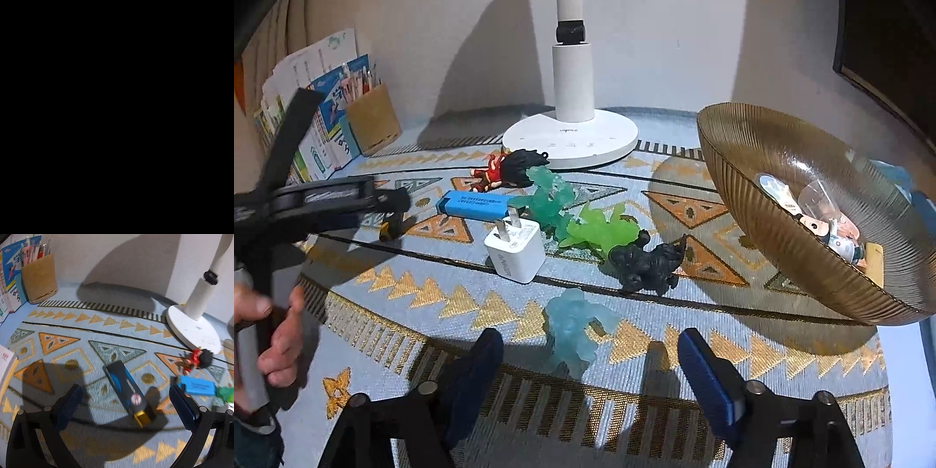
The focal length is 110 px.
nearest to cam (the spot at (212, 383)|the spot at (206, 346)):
spot at (212, 383)
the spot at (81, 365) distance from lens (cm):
13.5
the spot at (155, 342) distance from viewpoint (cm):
17.2
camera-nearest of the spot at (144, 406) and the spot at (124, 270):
spot at (144, 406)
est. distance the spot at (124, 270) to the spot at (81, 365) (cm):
25.1
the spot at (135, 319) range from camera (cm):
20.0
